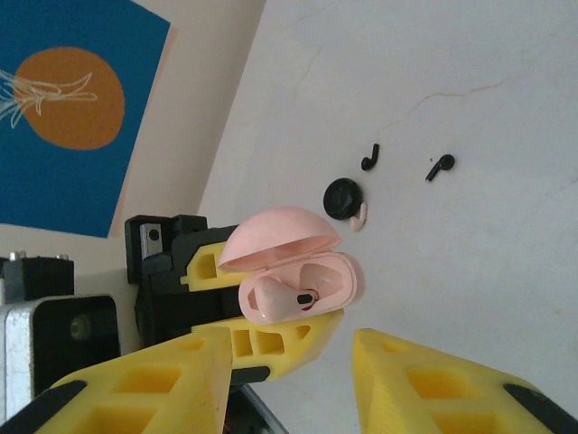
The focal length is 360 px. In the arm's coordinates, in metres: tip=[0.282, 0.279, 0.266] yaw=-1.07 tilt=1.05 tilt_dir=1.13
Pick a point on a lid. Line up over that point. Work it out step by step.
Lid: at (280, 235)
Spot straight below the gripper: (535, 335)
Error right in the picture ≈ -0.012 m
Error up in the picture ≈ 0.034 m
Picture right, in the arm's axes = (cos(yaw), sin(yaw)) = (cos(-1.07), sin(-1.07)) = (0.480, -0.877)
Picture up, in the arm's axes = (-sin(yaw), cos(yaw)) = (0.877, 0.480)
Move = error right · picture right + error up · picture up = -0.012 · (0.480, -0.877) + 0.034 · (0.877, 0.480) = (0.024, 0.027) m
Target = tip + move = (0.282, 0.279) + (0.024, 0.027) = (0.306, 0.306) m
Distance to move = √(0.024² + 0.027²) = 0.036 m
Already lined up (within 0.02 m)? 0.036 ≥ 0.02, so no
